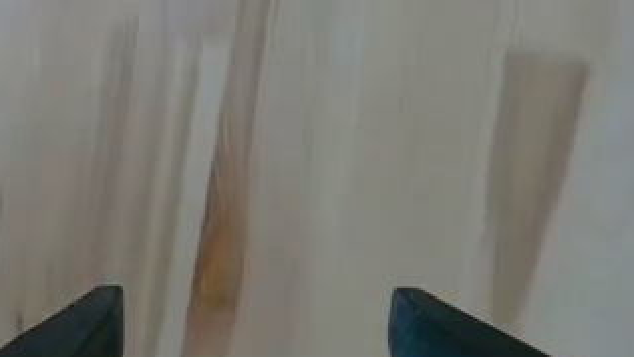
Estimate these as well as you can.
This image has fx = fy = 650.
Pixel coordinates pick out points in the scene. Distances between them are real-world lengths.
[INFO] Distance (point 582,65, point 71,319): 20.5 cm
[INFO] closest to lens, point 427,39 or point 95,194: point 95,194
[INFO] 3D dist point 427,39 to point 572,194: 7.2 cm
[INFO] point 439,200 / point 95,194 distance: 11.2 cm
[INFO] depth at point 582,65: 24.0 cm
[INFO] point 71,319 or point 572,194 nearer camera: point 71,319
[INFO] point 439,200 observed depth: 22.4 cm
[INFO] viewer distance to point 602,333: 23.6 cm
